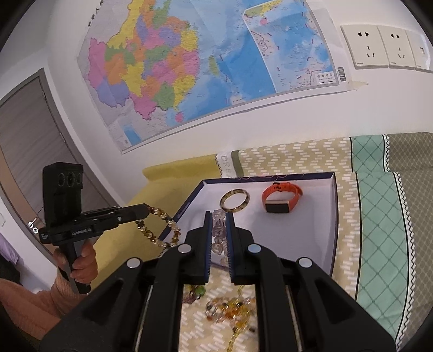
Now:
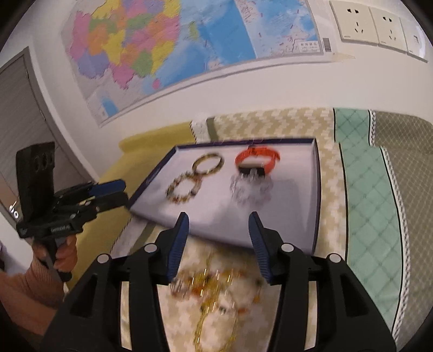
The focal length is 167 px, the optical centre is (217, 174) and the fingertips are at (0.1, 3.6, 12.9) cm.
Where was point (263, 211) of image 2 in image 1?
[288, 245]
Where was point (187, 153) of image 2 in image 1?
[214, 188]
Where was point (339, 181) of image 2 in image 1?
[355, 212]
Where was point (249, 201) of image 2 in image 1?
[275, 236]
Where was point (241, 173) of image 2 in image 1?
[267, 210]
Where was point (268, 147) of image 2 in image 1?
[291, 183]
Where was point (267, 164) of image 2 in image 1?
[291, 200]
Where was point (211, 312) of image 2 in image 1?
[242, 332]
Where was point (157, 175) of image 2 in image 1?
[186, 210]
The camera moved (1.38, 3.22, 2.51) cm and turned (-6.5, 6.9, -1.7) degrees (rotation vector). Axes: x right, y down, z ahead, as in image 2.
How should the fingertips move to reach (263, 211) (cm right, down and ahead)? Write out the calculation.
Match in image 1: (288, 245)
Lens distortion: too large to triangulate
Estimated depth ≈ 20.6 cm
Right of the camera ≈ 6.0 cm
Down from the camera ≈ 4.8 cm
Offset = (right, down, depth) − fingertips = (6.0, 4.8, 20.6) − (0.1, 3.6, 12.9) = (5.9, 1.2, 7.7) cm
Between the fingers? no
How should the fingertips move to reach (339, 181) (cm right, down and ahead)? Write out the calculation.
Match in image 1: (355, 212)
Lens distortion: too large to triangulate
Estimated depth ≈ 18.9 cm
Right of the camera ≈ 17.1 cm
Down from the camera ≈ 1.0 cm
Offset = (right, down, depth) − fingertips = (17.1, 1.0, 18.9) − (0.1, 3.6, 12.9) = (17.0, -2.6, 6.0) cm
Between the fingers? no
